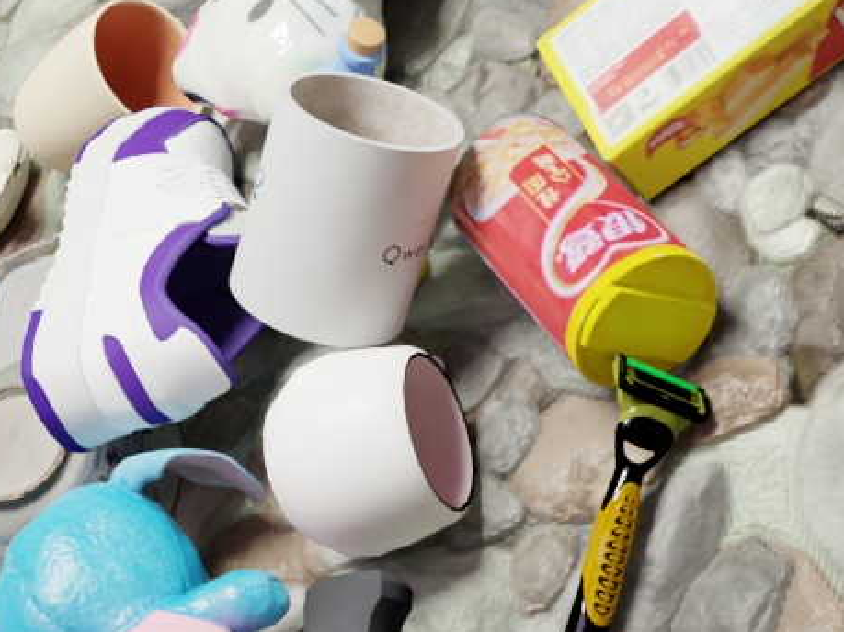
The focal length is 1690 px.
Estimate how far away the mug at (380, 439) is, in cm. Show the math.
Opposite edges: (262, 451), (474, 452)
Actual size ~ 9.4 cm
Apparent size = sqrt((474 - 262)**2 + (452 - 451)**2) = 212 px
Distance from the camera = focal length * actual size / apparent size = 1690 * 9.4 / 212 = 74.9 cm
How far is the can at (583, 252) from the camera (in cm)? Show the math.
Opposite edges: (472, 144), (689, 361)
Actual size ~ 13.2 cm
Apparent size = sqrt((689 - 472)**2 + (361 - 144)**2) = 307 px
Distance from the camera = focal length * actual size / apparent size = 1690 * 13.2 / 307 = 72.7 cm
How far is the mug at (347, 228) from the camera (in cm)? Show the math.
Opposite edges: (384, 79), (295, 338)
Actual size ~ 12.5 cm
Apparent size = sqrt((384 - 295)**2 + (338 - 79)**2) = 274 px
Distance from the camera = focal length * actual size / apparent size = 1690 * 12.5 / 274 = 77.1 cm
